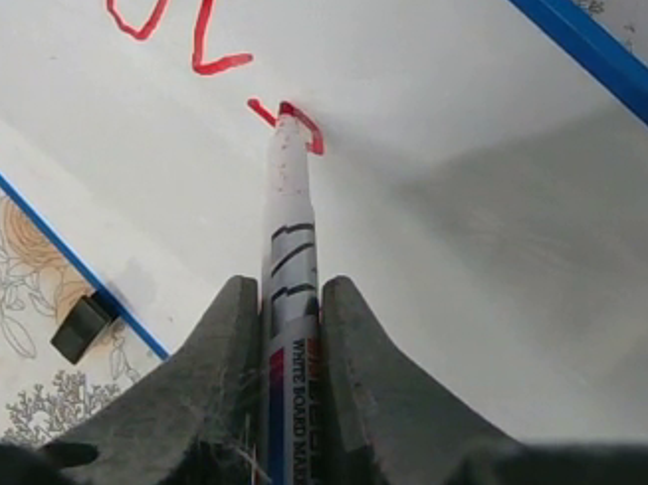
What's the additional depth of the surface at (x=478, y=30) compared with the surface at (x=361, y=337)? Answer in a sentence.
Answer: The surface at (x=478, y=30) sits 3.5 cm further back.
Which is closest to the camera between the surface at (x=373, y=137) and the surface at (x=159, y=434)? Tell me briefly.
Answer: Going with the surface at (x=159, y=434).
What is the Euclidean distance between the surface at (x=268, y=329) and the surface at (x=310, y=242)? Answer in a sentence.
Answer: It comes to 2.3 cm.
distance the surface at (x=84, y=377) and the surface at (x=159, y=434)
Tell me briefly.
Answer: About 27.0 cm.
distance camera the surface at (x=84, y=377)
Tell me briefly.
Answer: Depth: 33.7 cm.
